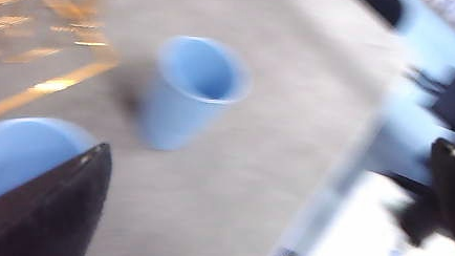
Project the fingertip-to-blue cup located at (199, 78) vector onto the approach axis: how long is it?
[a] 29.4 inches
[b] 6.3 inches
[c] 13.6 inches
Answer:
[c] 13.6 inches
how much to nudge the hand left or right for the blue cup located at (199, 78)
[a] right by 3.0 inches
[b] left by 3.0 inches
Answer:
[b] left by 3.0 inches
